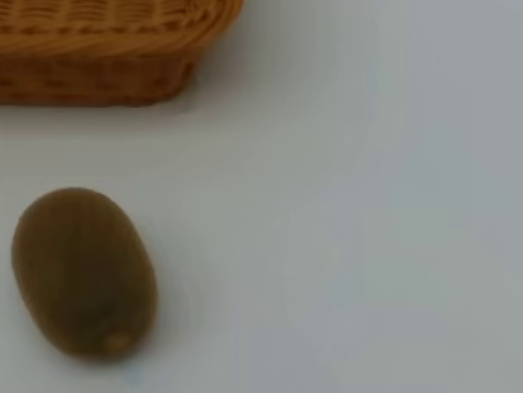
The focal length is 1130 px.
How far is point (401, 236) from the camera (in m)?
0.487
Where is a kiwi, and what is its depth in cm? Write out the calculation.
Location: (84, 273)
Endpoints: (27, 305), (145, 246)
Span in the image = sqrt((145 - 27)^2 + (305 - 246)^2) = 132 px
Real span ≈ 5.0 cm
Depth = focal length * real span / span in the image = 1130 * 5.0 / 132 = 42.8 cm
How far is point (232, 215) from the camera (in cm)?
49.7
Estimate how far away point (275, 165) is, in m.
0.517
